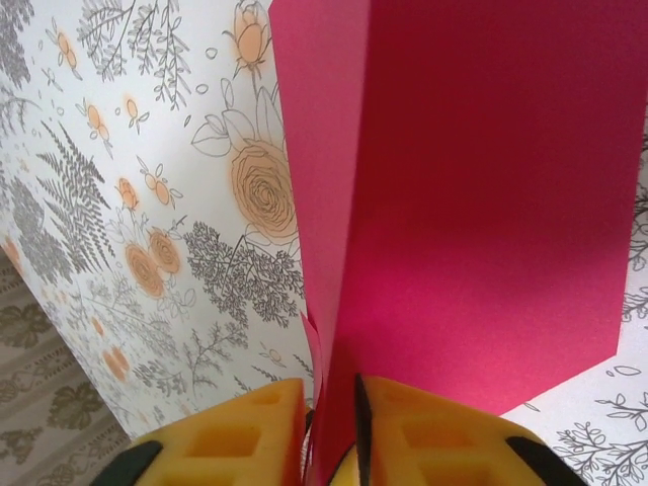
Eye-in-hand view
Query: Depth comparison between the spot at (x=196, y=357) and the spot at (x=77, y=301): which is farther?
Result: the spot at (x=77, y=301)
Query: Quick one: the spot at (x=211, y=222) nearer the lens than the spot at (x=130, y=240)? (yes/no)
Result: yes
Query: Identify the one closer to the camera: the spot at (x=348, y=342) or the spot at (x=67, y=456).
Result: the spot at (x=348, y=342)
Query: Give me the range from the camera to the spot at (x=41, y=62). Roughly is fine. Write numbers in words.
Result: twenty-three centimetres
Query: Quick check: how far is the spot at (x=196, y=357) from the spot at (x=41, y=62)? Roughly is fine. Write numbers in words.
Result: twenty centimetres
